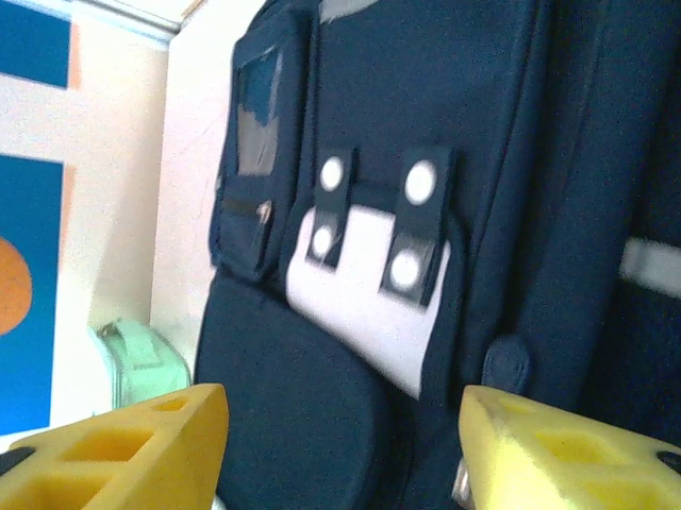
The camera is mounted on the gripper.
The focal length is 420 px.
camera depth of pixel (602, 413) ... 11.6 centimetres
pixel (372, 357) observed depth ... 17.1 centimetres
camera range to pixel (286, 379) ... 20.6 centimetres
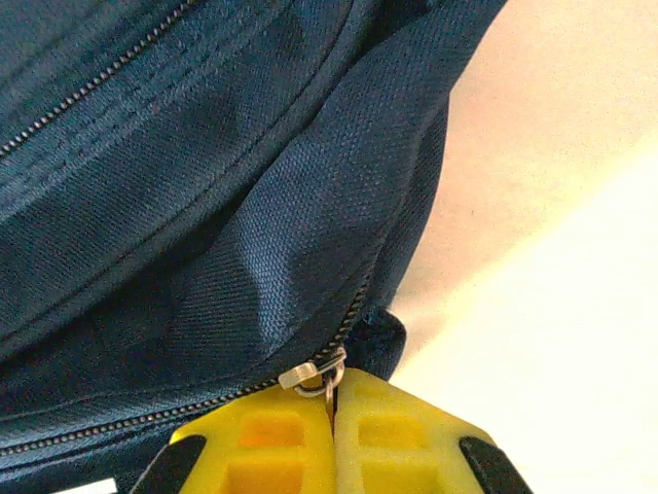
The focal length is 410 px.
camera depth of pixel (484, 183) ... 13.6 centimetres
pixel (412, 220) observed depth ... 10.9 centimetres
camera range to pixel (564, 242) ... 13.6 centimetres
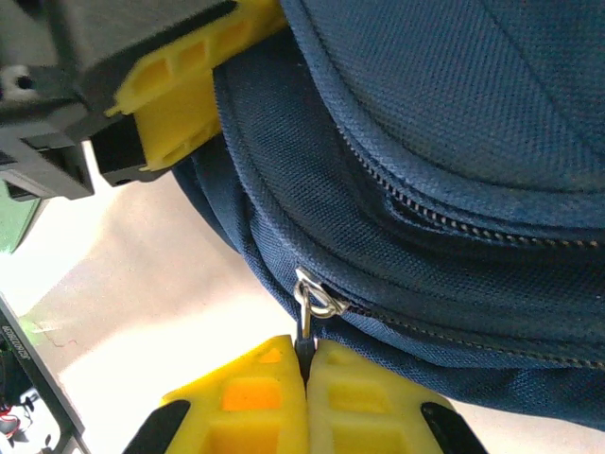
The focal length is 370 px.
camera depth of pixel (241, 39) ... 9.5 centimetres
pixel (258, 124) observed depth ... 9.7 centimetres
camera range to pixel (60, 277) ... 31.9 centimetres
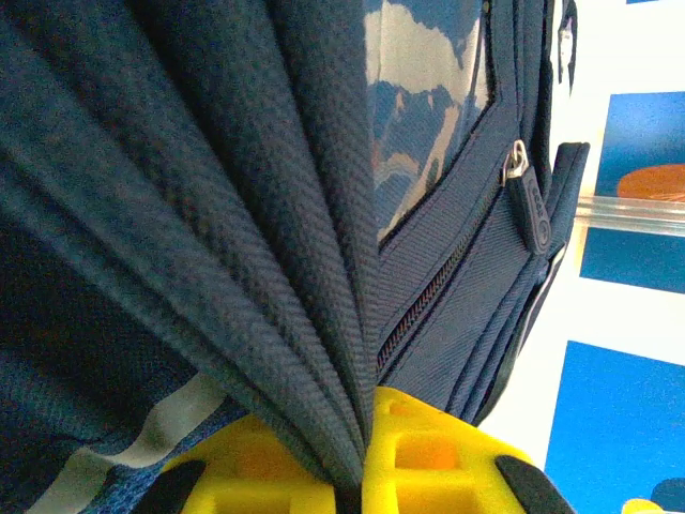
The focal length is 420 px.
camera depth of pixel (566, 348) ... 68.7 centimetres
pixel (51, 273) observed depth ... 6.5 centimetres
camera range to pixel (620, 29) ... 43.7 centimetres
